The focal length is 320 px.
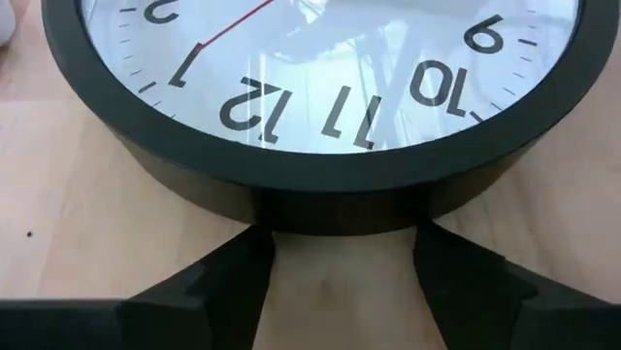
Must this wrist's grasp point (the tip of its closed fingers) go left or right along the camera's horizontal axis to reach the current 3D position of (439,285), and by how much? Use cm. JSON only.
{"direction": "right", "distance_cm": 2.4}

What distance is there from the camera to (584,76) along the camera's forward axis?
0.086 metres

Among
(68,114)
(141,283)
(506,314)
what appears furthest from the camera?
(68,114)

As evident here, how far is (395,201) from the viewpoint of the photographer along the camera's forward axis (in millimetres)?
82

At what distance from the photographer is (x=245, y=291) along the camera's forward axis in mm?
77

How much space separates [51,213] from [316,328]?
10.4cm

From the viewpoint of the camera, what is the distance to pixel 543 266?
10.2 cm

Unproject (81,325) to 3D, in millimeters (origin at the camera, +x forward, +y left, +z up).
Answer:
(36, 27, -17)

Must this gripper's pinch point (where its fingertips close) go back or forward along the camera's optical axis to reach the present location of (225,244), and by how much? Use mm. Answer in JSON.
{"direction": "back", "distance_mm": 26}

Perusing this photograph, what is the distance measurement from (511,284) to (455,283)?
0.017 meters

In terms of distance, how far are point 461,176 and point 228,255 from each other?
0.061 metres

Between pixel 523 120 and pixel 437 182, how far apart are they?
0.030 metres

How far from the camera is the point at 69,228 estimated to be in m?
0.111

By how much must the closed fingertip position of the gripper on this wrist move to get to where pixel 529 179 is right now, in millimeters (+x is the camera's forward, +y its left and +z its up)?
(4, -69, 18)

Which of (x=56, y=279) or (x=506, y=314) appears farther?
(x=56, y=279)

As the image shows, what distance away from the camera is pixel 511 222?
108 millimetres

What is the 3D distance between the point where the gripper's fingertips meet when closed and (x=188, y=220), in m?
0.054

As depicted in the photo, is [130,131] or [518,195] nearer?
[130,131]

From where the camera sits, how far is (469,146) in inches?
3.12

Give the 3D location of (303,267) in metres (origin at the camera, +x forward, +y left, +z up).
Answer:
(0.104, 0.003, -0.030)

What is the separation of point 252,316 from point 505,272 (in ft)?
0.203

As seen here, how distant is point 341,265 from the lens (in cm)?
10.4

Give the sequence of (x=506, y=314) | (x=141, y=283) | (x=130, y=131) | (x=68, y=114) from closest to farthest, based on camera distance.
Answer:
(x=506, y=314), (x=130, y=131), (x=141, y=283), (x=68, y=114)

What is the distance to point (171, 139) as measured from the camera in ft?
0.265

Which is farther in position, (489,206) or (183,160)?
(489,206)

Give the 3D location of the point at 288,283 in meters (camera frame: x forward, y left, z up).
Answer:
(0.102, 0.008, -0.034)

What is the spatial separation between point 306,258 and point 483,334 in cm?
5.5
